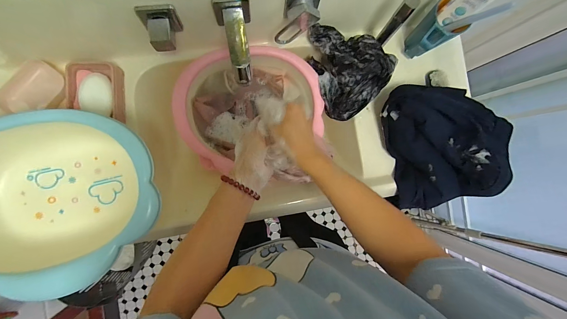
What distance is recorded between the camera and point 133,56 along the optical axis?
533 millimetres

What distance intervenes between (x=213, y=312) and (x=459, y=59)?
0.662m

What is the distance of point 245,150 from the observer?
0.361m

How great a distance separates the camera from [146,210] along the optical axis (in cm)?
42.7

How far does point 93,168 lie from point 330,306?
49.4 centimetres

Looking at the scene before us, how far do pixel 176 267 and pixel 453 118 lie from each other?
0.523 meters

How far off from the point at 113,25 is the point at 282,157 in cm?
44.5

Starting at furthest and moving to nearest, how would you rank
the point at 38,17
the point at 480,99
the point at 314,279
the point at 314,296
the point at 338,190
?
the point at 480,99
the point at 38,17
the point at 338,190
the point at 314,279
the point at 314,296

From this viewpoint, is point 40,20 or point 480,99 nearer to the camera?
point 40,20

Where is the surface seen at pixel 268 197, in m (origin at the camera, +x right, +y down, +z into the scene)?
(-0.033, 0.081, 0.543)

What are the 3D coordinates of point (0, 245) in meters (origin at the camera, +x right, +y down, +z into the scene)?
(-0.482, 0.147, 0.427)

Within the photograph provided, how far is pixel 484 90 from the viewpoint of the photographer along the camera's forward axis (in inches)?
43.24

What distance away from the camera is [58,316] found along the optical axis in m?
0.941

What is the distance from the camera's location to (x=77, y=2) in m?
0.468

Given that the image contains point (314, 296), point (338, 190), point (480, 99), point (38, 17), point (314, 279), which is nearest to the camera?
point (314, 296)

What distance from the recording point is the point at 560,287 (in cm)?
83.0

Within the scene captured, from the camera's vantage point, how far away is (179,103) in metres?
0.515

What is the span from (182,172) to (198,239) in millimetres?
322

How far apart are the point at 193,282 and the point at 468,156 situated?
0.510m

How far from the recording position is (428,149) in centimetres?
48.8

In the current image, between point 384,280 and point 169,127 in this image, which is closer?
point 384,280

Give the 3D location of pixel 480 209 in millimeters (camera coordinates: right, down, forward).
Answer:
(1091, 274, 1390)

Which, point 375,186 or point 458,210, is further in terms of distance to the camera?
point 458,210
